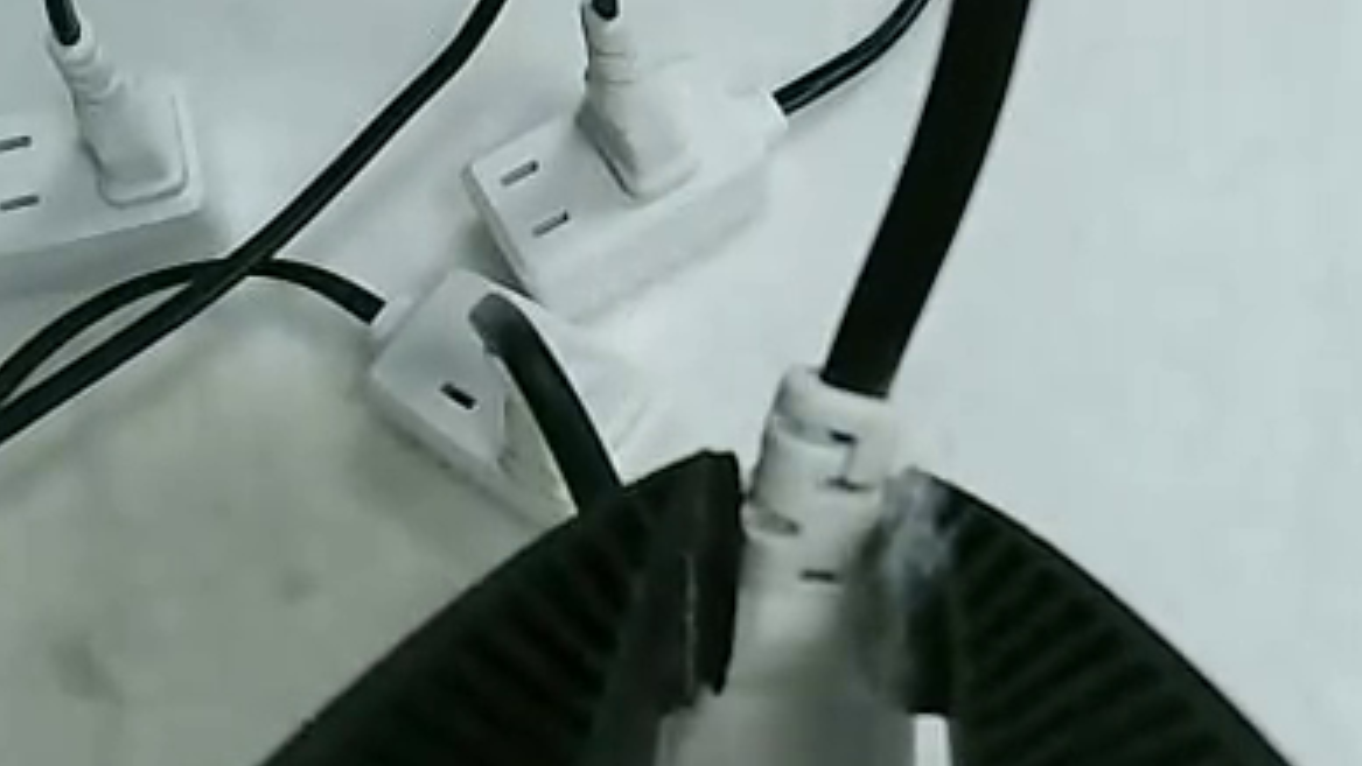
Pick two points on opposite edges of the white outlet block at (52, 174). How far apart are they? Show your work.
Real span ≈ 3.1 cm
Opposite edges: (44, 108), (66, 285)
Span in the image = √((66 − 44)² + (285 − 108)²) = 178 px
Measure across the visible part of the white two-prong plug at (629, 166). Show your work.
Real span ≈ 5.1 cm
Opposite edges: (538, 294), (702, 67)
Span in the image = √((702 − 538)² + (294 − 67)²) = 280 px
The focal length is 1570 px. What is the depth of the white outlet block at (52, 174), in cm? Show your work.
Depth = focal length × real span / span in the image = 1570 × 3.1 / 178 = 27.3 cm
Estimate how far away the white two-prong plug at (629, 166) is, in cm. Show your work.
Depth = focal length × real span / span in the image = 1570 × 5.1 / 280 = 28.6 cm
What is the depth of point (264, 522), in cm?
27.1
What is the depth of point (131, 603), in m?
0.267
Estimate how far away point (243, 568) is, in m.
0.268
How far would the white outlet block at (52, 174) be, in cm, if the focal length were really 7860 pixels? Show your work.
Depth = focal length × real span / span in the image = 7860 × 3.1 / 178 = 136.9 cm
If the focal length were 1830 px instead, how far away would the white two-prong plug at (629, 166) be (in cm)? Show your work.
Depth = focal length × real span / span in the image = 1830 × 5.1 / 280 = 33.3 cm
